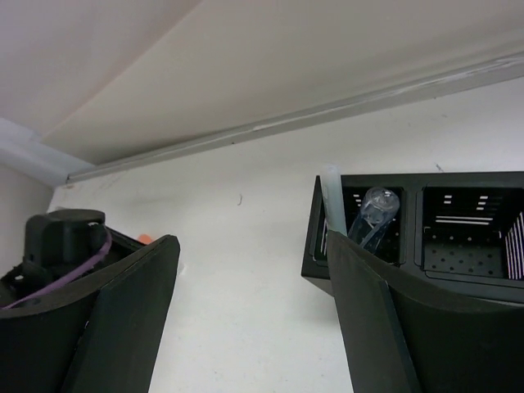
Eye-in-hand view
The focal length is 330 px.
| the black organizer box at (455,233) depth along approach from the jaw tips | 11.5 cm |
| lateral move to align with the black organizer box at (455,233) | 21.7 cm to the right |
